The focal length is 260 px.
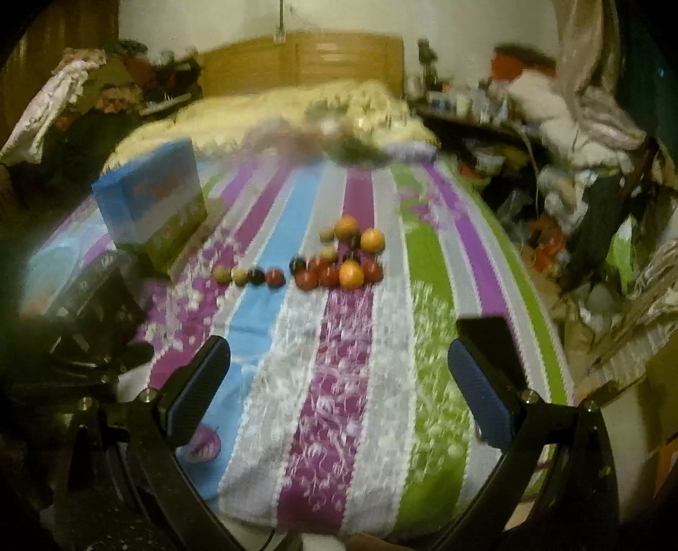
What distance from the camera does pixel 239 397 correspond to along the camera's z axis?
9.19 inches

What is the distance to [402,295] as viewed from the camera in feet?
1.10

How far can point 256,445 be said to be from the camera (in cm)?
19.6

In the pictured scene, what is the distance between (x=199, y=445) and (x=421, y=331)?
0.908ft

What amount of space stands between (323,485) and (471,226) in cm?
46.6

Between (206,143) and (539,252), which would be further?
(539,252)

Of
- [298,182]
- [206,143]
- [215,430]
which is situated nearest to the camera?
[215,430]

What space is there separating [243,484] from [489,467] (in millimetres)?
237

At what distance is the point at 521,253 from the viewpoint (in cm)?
116.2

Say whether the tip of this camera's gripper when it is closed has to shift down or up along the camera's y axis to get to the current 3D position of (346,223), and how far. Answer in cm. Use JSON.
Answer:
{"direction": "up", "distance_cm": 11.1}

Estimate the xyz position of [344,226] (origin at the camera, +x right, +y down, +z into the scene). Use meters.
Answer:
(0.016, -0.070, 0.416)

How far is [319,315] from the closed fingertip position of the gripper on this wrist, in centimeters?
19.2

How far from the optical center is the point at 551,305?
903 mm

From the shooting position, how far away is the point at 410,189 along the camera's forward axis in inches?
21.25

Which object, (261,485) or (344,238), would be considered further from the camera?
(344,238)

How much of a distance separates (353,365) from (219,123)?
1.08 meters

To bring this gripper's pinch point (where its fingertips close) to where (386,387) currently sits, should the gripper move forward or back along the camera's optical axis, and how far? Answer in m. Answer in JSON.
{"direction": "forward", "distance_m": 0.117}

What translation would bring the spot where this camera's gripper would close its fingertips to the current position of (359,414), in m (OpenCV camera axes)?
(0.024, 0.104, 0.095)

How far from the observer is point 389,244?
41.2 cm

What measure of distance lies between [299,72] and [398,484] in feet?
6.30

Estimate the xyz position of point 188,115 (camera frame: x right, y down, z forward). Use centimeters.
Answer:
(-84.4, -89.0, 113.3)

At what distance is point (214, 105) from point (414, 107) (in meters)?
1.05

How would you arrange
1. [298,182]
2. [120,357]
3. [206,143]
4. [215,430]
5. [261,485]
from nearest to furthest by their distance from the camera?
1. [120,357]
2. [261,485]
3. [215,430]
4. [298,182]
5. [206,143]

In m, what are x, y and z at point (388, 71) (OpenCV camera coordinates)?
(0.349, -1.287, 1.304)

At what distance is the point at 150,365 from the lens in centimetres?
24.8

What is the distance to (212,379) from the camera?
0.09 meters

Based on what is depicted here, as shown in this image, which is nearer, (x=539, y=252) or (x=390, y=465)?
(x=390, y=465)
